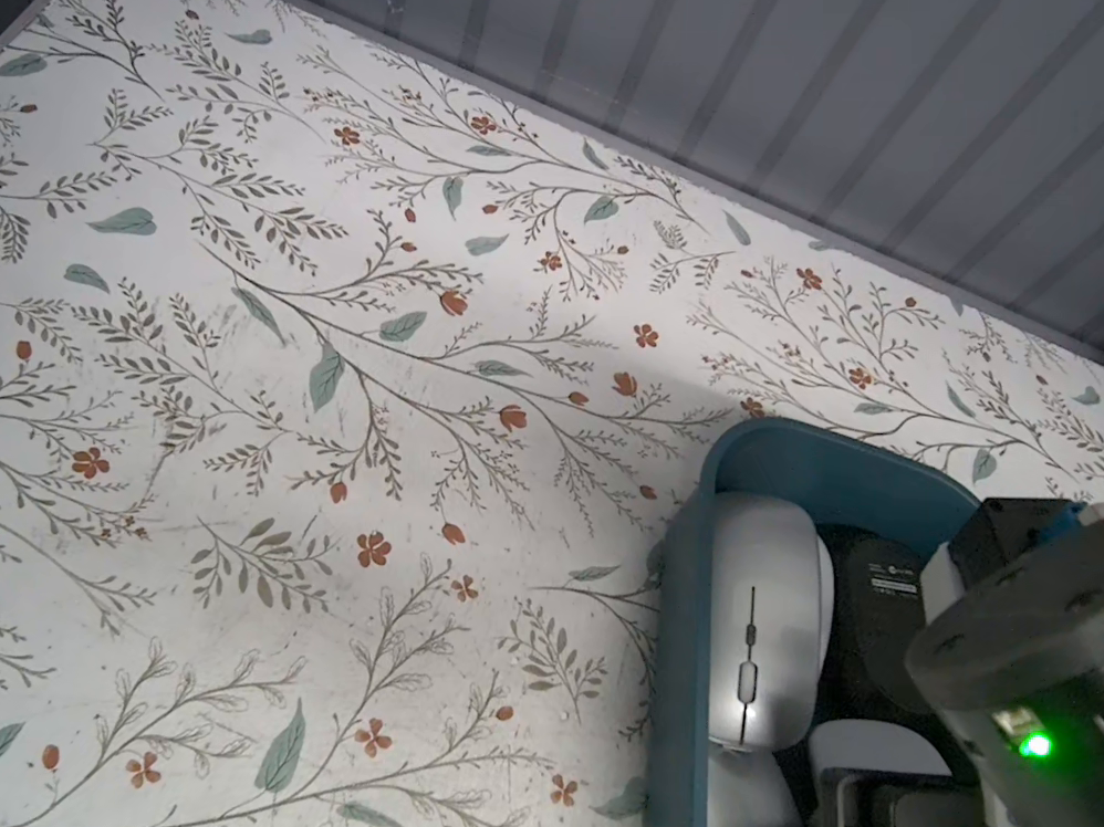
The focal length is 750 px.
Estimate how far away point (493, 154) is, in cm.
47.3
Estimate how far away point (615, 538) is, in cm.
37.4
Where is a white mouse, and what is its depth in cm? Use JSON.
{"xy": [768, 551], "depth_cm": 32.4}
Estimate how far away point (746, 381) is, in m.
0.443
